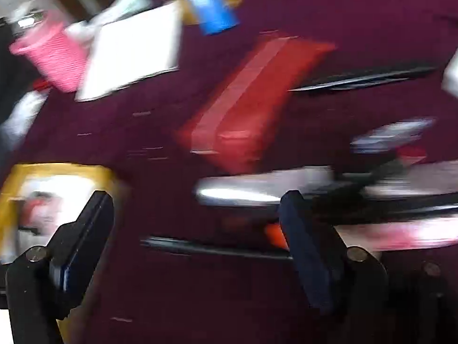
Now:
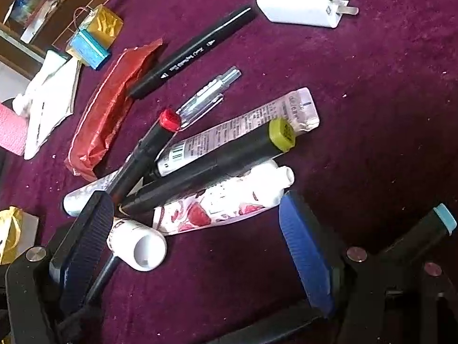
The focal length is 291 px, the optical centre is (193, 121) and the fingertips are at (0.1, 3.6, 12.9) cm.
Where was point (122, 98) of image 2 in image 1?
[286, 91]
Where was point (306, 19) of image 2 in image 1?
out of view
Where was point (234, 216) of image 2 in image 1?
[436, 244]
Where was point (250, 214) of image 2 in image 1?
[443, 245]
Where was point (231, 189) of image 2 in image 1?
[437, 225]
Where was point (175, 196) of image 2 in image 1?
[386, 220]
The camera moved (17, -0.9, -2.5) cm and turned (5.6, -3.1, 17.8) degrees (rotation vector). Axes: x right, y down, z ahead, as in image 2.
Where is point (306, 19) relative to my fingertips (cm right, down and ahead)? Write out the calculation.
Same point in image 1: out of view, so can't triangulate
Depth: about 17.7 cm
Right of the camera: about 7.6 cm
Down from the camera: about -6.8 cm
Offset = (right, down, depth) - fingertips = (7.6, -6.8, 17.7) - (0.1, 3.6, 12.9) = (7.5, -10.4, 4.8) cm
If I closed now, would that point be between the fingertips? no
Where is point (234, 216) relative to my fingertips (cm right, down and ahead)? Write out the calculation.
Same point in image 1: (436, 244)
Lens distortion: too large to triangulate
Depth: about 14.2 cm
Right of the camera: about 2.1 cm
Down from the camera: about 4.9 cm
Offset = (right, down, depth) - fingertips = (2.1, 4.9, 14.2) - (0.1, 3.6, 12.9) = (2.0, 1.3, 1.3) cm
If I closed now, would that point be between the fingertips? maybe
